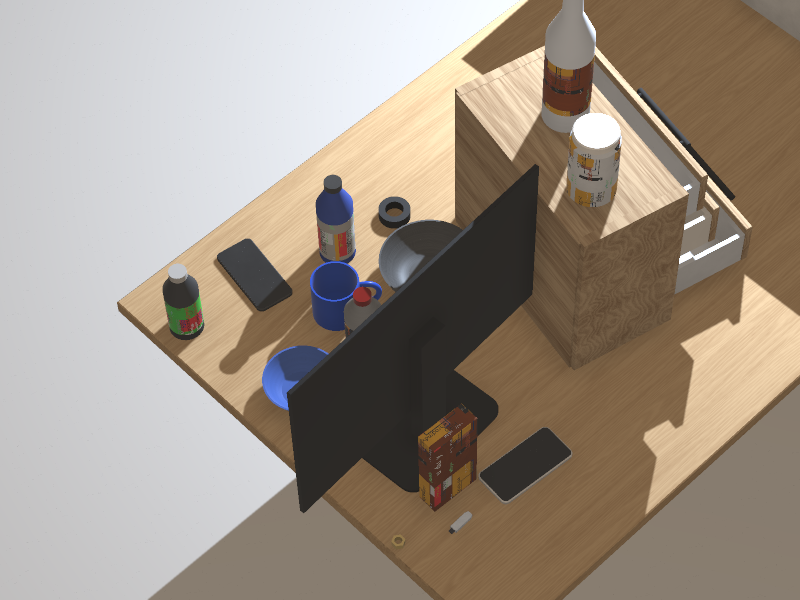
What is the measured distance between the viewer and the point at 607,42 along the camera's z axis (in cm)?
399.3

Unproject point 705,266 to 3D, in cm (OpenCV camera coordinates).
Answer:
(50.6, -5.5, 363.5)

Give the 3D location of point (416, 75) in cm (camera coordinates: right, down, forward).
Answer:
(3.9, -52.5, 513.7)

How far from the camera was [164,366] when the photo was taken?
4684 mm

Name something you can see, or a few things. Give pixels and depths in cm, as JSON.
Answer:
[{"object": "phone", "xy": [254, 275], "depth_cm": 369.9}]

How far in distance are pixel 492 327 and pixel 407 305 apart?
1.116 ft

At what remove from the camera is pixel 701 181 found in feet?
11.20

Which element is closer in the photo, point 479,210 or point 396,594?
point 479,210

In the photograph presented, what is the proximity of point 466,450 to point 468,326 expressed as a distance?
204mm

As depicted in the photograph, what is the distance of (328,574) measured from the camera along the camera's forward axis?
4.39 m

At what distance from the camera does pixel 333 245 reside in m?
3.67

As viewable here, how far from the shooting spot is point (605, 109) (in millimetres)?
3463

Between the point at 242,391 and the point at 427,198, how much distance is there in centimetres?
49.6

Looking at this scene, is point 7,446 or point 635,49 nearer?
point 635,49

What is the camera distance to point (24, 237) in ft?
16.04

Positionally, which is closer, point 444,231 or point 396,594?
point 444,231

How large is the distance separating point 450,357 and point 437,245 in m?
0.32

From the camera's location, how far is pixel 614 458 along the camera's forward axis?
3.49m
